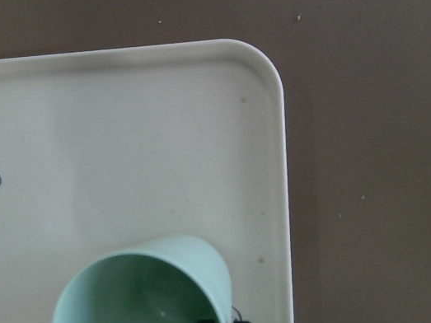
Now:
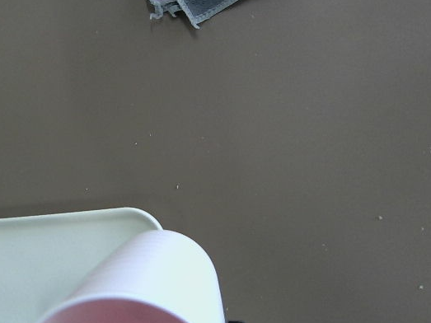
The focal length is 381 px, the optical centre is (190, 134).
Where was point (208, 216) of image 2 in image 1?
[345, 60]
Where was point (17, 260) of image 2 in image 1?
[53, 122]
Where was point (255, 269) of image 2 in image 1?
[413, 138]
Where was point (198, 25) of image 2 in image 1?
out of view
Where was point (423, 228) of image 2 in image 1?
out of view
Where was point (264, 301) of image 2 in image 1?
[423, 187]
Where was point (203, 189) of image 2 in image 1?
[340, 20]
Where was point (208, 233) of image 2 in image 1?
[343, 86]
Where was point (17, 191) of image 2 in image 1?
[58, 26]
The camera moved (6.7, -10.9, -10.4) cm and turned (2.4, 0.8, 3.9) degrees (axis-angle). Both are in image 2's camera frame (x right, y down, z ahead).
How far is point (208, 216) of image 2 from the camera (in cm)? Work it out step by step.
Same point in image 1: (345, 60)
Lens distortion: small
With the camera's turn undone = (345, 60) rotated by (-2.4, -0.8, -3.9) degrees = (333, 67)
Shift in y = 67 - 216 = -149 px
Pixels from centre = 67 - 134 = -67 px
Depth = (focal length * move down - pixels from centre * move ahead) / shift = (381 * (-10.9) - (-67) * (-10.4)) / (-149) = (-4152.9 - 696.8) / (-149) = -4849.7 / (-149) = 32.5 cm
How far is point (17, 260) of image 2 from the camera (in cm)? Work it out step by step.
Same point in image 1: (53, 122)
Lens distortion: small
With the camera's turn undone = (53, 122) rotated by (-2.4, -0.8, -3.9) degrees = (47, 148)
Shift in y = 148 - 260 = -112 px
Pixels from centre = 148 - 134 = 14 px
Depth = (focal length * move down - pixels from centre * move ahead) / shift = (381 * (-10.9) - 14 * (-10.4)) / (-112) = (-4152.9 - (-145.6)) / (-112) = -4007.3 / (-112) = 35.8 cm
